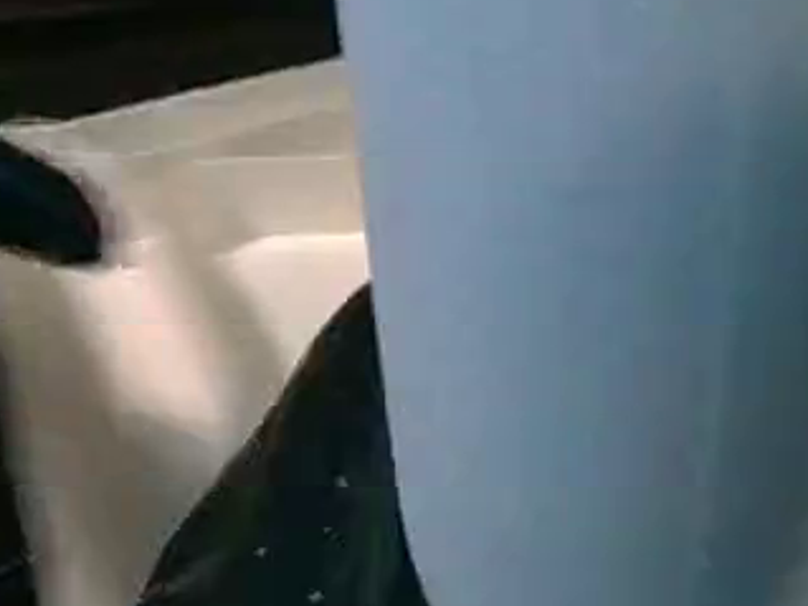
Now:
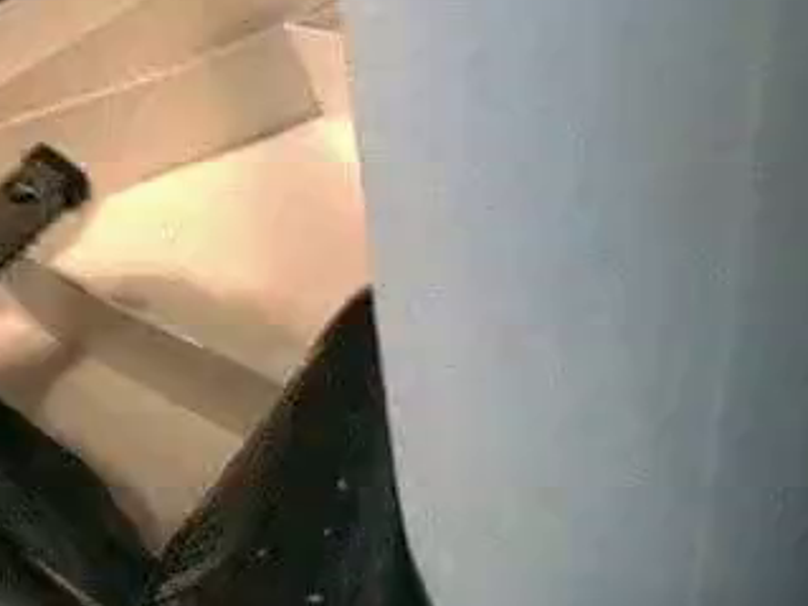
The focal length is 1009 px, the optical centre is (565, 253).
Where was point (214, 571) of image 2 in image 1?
on the gripper
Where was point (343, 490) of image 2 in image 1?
on the gripper
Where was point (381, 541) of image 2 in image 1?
on the gripper
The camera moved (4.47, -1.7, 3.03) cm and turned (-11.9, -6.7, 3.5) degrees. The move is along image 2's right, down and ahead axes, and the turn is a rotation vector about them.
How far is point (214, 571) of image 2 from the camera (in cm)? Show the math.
In image 1: it moves with the camera, so can't triangulate
Depth by eye ≈ 6.5 cm
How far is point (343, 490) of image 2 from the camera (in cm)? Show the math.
In image 1: it moves with the camera, so can't triangulate
Depth by eye ≈ 7.2 cm
